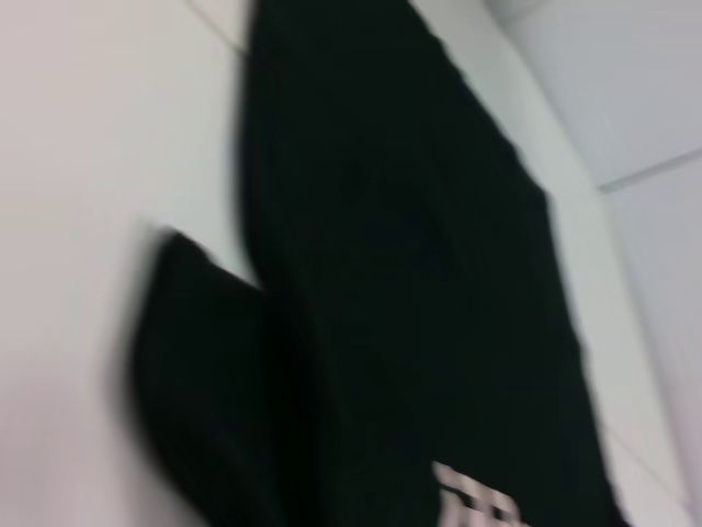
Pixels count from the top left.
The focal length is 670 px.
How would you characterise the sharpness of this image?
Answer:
Blurry and out of focus.
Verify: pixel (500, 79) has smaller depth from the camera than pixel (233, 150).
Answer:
no
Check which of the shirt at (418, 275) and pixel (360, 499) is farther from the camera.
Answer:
shirt at (418, 275)
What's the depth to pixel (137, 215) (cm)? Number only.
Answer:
25.7
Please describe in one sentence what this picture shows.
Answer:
The picture shows a dark piece of fabric, possibly a garment, with part of a pale printed design visible at the bottom edge, lying on a white surface.
